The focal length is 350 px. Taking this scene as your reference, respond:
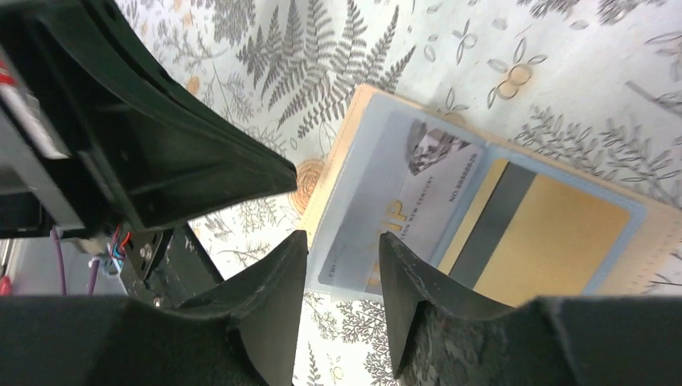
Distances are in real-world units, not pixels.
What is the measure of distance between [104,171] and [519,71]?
0.629 ft

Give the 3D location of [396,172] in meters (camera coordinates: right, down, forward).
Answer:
(0.025, -0.012, 0.166)

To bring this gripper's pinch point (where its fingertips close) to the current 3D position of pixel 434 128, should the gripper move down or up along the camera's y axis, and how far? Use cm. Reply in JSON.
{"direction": "up", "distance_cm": 5.0}

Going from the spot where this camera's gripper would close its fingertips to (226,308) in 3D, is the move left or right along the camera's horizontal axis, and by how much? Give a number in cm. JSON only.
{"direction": "left", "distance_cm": 2.2}

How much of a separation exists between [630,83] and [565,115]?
0.95 inches

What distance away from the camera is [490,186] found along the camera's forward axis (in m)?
0.159

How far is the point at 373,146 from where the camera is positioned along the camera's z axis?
16.5cm

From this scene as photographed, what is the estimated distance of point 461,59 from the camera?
0.176 meters

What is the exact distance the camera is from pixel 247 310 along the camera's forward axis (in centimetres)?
6.6

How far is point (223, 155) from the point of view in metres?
0.172

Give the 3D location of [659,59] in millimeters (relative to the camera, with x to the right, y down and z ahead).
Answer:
(120, -52, 132)

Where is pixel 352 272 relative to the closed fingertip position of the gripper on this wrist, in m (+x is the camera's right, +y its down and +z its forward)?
(0.005, 0.020, 0.028)

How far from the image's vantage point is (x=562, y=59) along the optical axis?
0.150m

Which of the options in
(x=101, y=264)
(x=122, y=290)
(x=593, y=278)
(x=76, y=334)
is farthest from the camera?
(x=101, y=264)

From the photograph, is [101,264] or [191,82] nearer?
[191,82]

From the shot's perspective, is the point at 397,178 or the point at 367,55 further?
the point at 367,55

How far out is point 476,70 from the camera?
0.561 ft

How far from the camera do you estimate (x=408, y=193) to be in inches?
6.60

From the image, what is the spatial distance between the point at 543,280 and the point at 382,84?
5.14 inches

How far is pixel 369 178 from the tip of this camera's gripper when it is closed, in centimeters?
3.5

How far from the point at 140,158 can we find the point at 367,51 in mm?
138

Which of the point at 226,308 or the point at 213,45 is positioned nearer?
the point at 226,308

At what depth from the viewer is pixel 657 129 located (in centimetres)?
13.2

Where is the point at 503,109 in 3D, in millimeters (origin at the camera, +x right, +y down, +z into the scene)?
(75, -41, 164)

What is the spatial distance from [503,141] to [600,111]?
38 mm

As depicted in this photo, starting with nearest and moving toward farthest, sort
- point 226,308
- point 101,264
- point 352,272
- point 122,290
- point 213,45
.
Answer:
point 226,308
point 352,272
point 213,45
point 122,290
point 101,264

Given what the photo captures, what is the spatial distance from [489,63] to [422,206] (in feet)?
0.252
